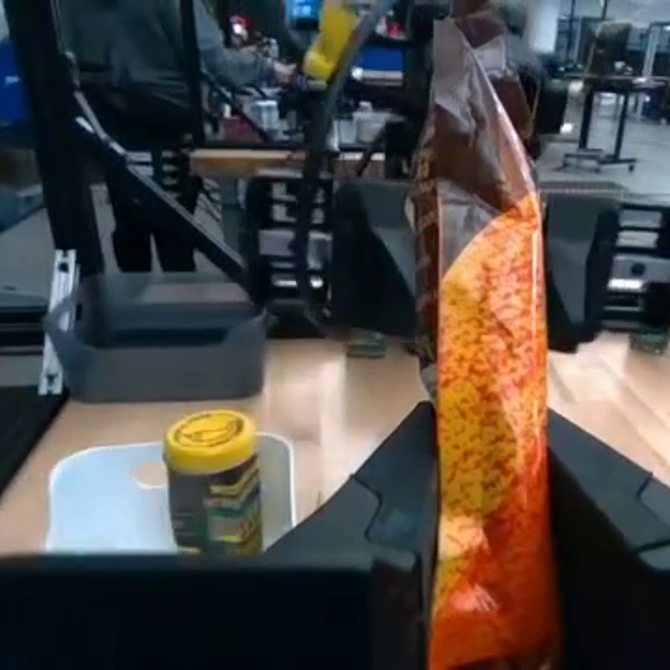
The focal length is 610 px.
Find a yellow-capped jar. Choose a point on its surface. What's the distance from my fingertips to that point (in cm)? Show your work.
Where the fingertips would meet: at (470, 436), depth ≈ 10.9 cm
Yellow-capped jar: at (214, 482), depth ≈ 32.8 cm
Forward = object depth - fingertip depth = 32.8 - 10.9 = 21.9 cm
Right of the fingertips ≈ -11.7 cm
Down from the fingertips ≈ 6.3 cm
Total distance = sqrt(forward^2 + right^2 + down^2) = sqrt(21.9^2 + (-11.7)^2 + 6.3^2) = 25.6 cm
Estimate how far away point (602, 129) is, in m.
4.65
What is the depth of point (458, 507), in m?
0.08
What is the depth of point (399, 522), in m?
0.07
